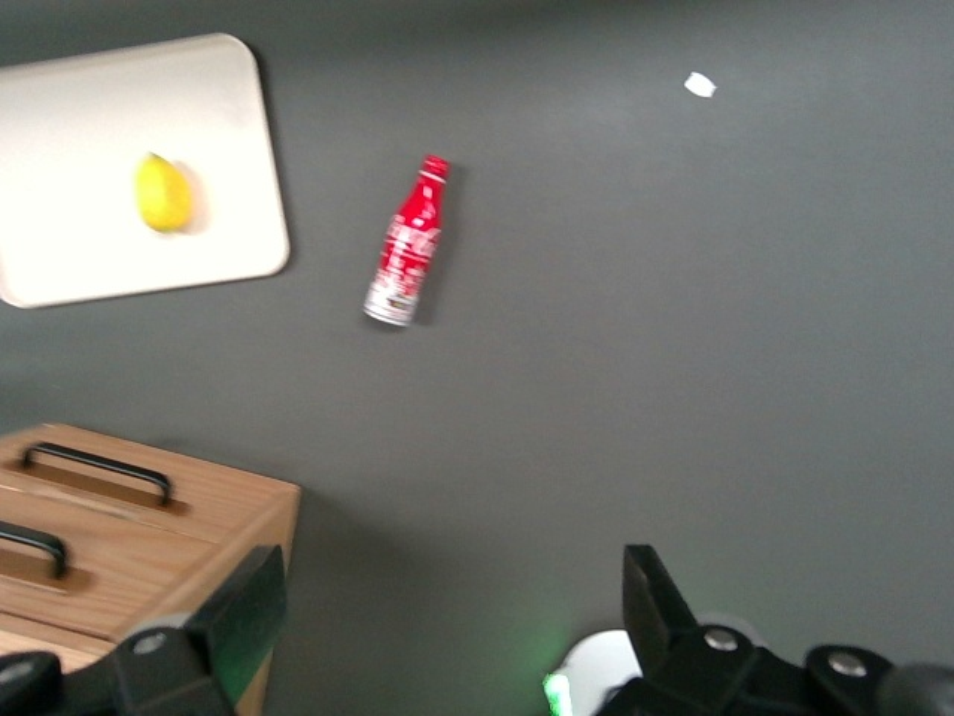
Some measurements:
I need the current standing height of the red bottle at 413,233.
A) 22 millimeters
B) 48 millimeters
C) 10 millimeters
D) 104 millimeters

B

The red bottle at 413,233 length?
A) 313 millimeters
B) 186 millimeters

B

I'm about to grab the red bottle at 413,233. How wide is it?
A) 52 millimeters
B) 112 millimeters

A

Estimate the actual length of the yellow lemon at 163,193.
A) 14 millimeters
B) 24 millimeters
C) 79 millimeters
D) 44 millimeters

C

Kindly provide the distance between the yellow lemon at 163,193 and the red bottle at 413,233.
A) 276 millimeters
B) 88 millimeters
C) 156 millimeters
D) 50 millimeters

A

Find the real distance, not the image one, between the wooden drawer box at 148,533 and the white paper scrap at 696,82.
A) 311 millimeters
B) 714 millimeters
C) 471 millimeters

B

